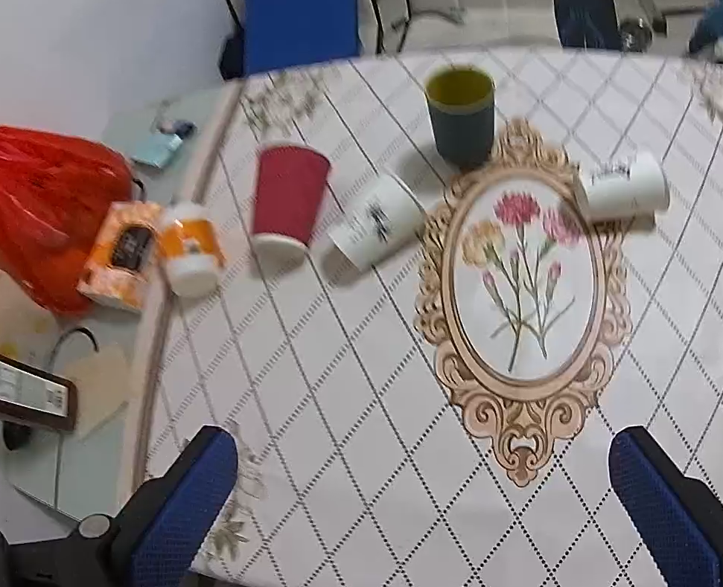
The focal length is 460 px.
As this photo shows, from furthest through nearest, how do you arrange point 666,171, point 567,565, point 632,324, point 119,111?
point 119,111, point 666,171, point 632,324, point 567,565

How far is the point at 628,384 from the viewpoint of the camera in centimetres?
36.7

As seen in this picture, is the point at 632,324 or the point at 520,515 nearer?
the point at 520,515

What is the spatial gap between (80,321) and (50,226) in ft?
0.483

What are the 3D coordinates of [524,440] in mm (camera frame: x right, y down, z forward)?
(143, 132, 375)

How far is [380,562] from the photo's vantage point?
0.366m

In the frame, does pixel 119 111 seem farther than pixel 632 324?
Yes

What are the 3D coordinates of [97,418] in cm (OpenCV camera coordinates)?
(-35.0, 15.9, 51.1)

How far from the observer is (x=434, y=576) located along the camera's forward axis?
0.349 metres

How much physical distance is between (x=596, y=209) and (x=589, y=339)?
5.10 inches

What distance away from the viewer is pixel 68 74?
0.643 meters

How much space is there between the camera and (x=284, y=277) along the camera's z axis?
50.7cm

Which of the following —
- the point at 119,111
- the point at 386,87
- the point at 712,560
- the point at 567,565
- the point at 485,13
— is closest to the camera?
the point at 712,560

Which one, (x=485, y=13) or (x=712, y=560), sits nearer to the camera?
(x=712, y=560)

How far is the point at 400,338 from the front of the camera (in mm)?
444

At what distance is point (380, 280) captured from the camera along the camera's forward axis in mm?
474

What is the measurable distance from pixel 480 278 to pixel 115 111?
2.613 feet

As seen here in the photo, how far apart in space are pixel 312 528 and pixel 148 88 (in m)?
0.932

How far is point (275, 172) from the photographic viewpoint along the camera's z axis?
0.482 m

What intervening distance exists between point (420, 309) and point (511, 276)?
97mm

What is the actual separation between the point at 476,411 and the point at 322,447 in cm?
15.1

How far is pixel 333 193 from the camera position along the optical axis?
1.754 feet

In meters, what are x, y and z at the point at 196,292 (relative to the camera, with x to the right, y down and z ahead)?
(-0.193, -0.002, 0.512)
